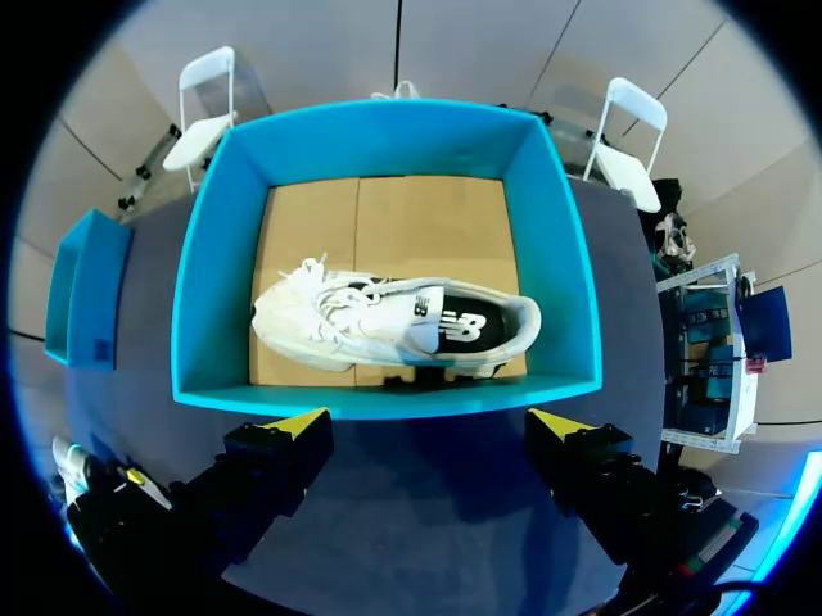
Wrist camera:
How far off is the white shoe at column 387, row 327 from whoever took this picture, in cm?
Approximately 21.5 cm.
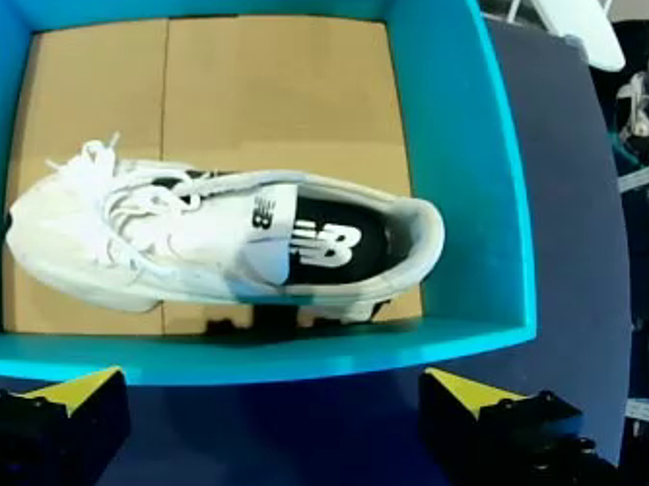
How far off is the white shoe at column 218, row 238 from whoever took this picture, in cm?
Approximately 21.5 cm.
